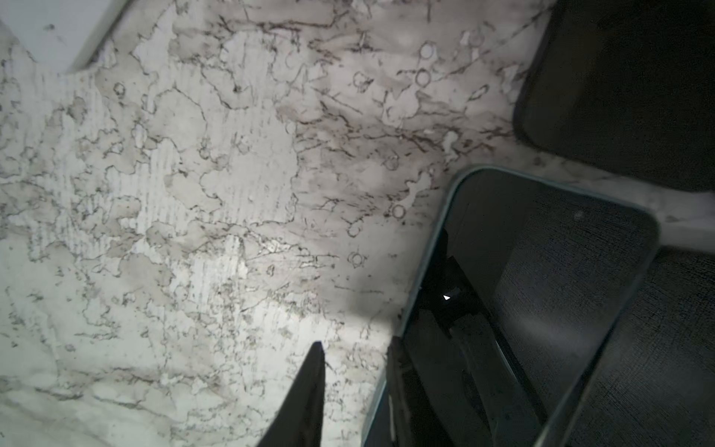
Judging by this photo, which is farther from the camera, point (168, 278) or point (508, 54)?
point (168, 278)

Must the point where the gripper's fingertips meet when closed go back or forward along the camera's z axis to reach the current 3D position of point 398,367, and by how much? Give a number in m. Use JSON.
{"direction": "back", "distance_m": 0.017}

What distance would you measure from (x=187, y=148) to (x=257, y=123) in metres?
0.03

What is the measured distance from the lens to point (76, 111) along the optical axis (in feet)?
0.36

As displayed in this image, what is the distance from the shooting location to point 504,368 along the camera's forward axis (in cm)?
10.9

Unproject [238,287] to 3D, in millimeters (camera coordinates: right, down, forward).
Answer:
(-52, 33, 120)

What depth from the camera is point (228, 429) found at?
0.14 m

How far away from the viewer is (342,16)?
0.294 ft

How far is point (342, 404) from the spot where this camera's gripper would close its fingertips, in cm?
5.2

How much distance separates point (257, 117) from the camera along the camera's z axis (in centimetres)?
10.1

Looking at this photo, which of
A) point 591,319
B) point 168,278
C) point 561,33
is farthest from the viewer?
point 168,278

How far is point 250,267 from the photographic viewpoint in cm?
11.6

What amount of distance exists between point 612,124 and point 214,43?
0.14m

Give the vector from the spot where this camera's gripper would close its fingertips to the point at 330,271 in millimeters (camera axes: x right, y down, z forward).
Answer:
(-7, -26, 18)

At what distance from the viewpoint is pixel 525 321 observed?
10.4 centimetres

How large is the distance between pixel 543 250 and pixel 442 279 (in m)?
0.04

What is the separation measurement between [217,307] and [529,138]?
0.488 ft

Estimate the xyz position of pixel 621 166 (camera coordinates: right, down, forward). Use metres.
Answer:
(0.092, -0.015, 0.083)

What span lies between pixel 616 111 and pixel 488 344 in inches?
3.62

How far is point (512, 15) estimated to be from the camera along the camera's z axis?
84mm

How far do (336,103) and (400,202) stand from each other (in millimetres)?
44

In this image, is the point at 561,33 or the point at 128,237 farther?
the point at 128,237

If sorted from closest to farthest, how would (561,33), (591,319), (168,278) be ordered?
(561,33) < (591,319) < (168,278)

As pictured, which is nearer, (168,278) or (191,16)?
(191,16)

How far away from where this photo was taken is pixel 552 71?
8.1cm

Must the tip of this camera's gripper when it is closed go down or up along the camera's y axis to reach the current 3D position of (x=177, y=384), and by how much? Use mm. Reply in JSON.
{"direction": "down", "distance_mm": 38}

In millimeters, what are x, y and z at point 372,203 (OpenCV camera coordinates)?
(10, -4, 103)
